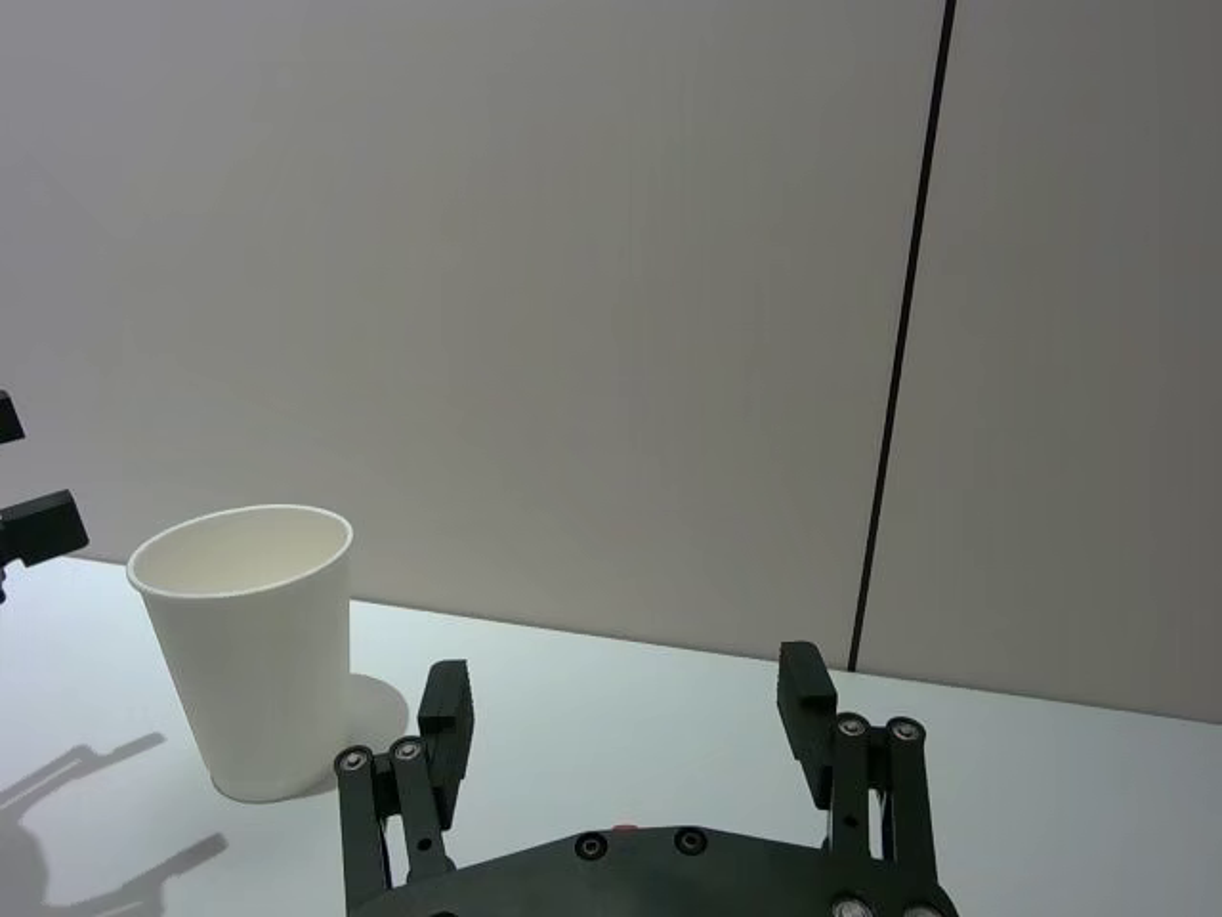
object length the plain white cup at <270, 702> (centimetres): 13
depth reading for the plain white cup at <270, 702> (centimetres): 31
